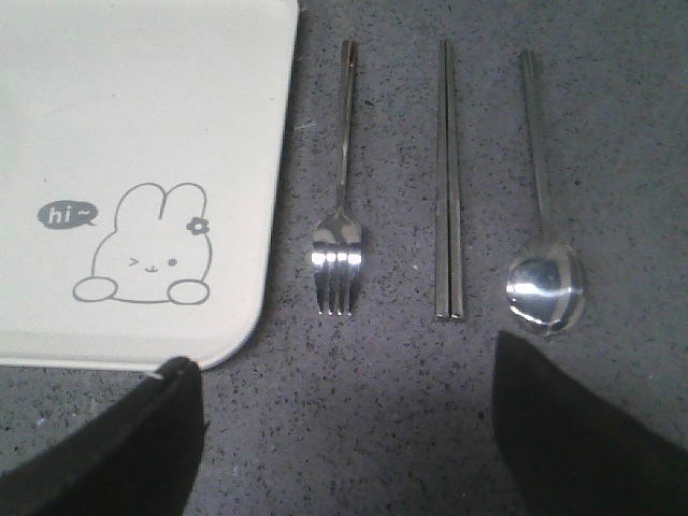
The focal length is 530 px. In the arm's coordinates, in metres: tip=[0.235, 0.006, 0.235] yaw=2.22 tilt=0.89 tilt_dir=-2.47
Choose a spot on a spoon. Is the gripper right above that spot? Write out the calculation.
Spoon: at (545, 292)
Going straight down, the gripper lands at: (363, 470)
Gap right in the image ≈ 0.091 m
Gap up in the image ≈ 0.077 m
Image right, in the arm's axes = (cos(yaw), sin(yaw)) = (cos(2.22), sin(2.22)) = (-0.605, 0.797)
Image up, in the arm's axes = (-sin(yaw), cos(yaw)) = (-0.797, -0.605)
Move = gap right × image right + gap up × image up = 0.091 × (-0.605, 0.797) + 0.077 × (-0.797, -0.605) = (-0.116, 0.026) m
Goal = tip + move = (0.235, 0.006) + (-0.116, 0.026) = (0.119, 0.032) m
Length of the move = √((-0.116)² + 0.026²) = 0.119 m
Lined up (within 0.02 m)? 0.119 ≥ 0.02, so no
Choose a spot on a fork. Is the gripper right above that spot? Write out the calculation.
Fork: at (335, 257)
Going straight down, the gripper lands at: (363, 470)
Gap right in the image ≈ -0.010 m
Gap up in the image ≈ 0.099 m
Image right, in the arm's axes = (cos(yaw), sin(yaw)) = (cos(2.22), sin(2.22)) = (-0.605, 0.797)
Image up, in the arm's axes = (-sin(yaw), cos(yaw)) = (-0.797, -0.605)
Move = gap right × image right + gap up × image up = -0.010 × (-0.605, 0.797) + 0.099 × (-0.797, -0.605) = (-0.073, -0.068) m
Goal = tip + move = (0.235, 0.006) + (-0.073, -0.068) = (0.162, -0.062) m
Length of the move = √((-0.073)² + (-0.068)²) = 0.100 m
Lined up (within 0.02 m)? 0.100 ≥ 0.02, so no
